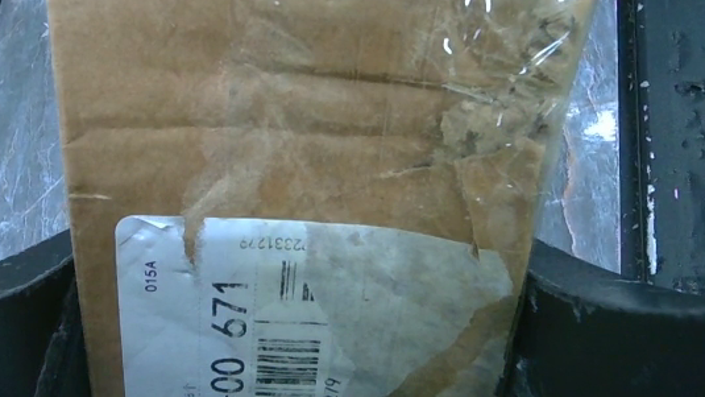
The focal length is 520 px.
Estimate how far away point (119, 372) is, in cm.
8.3
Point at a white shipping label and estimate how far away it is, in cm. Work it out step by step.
Pixel: (298, 321)
Endpoints: (121, 327), (464, 327)
Span in pixels = 464 - 121 = 343 px
True span ≈ 5.3 cm
Depth = focal length × true span / span in pixels = 520 × 5.3 / 343 = 8.0 cm
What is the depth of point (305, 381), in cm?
8.4
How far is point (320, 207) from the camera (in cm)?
7.4
